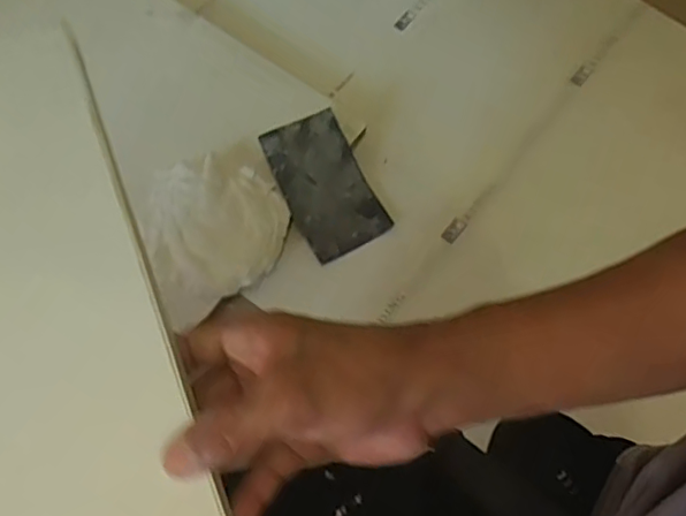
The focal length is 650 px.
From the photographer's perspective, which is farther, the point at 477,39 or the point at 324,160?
the point at 477,39

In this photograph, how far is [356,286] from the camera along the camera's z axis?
0.838m

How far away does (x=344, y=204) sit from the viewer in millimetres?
871

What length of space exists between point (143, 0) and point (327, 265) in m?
0.486

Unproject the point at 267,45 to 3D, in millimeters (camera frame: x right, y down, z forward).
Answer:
(-109, -306, 944)

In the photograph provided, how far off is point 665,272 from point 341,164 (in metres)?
0.592

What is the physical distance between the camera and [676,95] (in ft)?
3.151

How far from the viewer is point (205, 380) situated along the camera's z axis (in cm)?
33.2

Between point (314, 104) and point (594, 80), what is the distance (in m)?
0.419

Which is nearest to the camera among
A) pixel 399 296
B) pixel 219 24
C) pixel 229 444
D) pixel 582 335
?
pixel 229 444

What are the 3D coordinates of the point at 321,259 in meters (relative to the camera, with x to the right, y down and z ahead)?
(-0.028, 0.002, 0.847)

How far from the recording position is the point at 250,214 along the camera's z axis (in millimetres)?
831

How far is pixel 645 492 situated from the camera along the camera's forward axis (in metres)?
0.322

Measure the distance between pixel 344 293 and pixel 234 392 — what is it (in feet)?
1.650

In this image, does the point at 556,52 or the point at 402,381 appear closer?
the point at 402,381

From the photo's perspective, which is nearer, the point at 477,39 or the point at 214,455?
the point at 214,455

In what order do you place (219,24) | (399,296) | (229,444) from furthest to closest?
(219,24) > (399,296) > (229,444)

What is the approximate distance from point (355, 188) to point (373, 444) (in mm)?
604

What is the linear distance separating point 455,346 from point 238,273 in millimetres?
534

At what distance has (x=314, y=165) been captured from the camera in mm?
862

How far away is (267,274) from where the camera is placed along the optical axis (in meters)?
0.817

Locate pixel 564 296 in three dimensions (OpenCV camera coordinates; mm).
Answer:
(114, 20, 338)

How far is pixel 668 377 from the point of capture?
1.100ft
